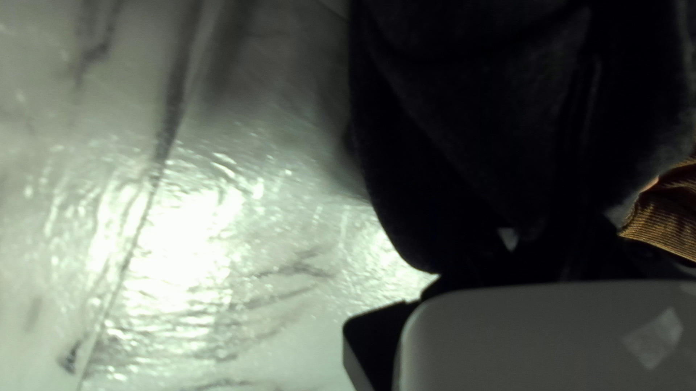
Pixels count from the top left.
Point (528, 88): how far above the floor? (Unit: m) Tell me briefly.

Measured up from the floor, point (528, 88) is at 0.059m.

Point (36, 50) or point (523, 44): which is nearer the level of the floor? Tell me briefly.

The one that's lower is point (36, 50).

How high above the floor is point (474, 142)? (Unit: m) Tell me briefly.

Relative to the floor, the height of point (474, 142) is 0.053m.

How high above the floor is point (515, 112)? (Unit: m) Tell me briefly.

Relative to the floor, the height of point (515, 112) is 0.058m.

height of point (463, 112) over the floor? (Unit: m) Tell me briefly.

Relative to the floor, the height of point (463, 112) is 0.048m.

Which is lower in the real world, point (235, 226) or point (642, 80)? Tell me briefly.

Of point (235, 226) and point (642, 80), point (235, 226) is lower.

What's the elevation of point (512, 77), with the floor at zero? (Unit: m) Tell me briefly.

Measured up from the floor, point (512, 77) is at 0.055m.

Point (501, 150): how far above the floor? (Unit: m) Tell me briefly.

Measured up from the floor, point (501, 150) is at 0.058m.

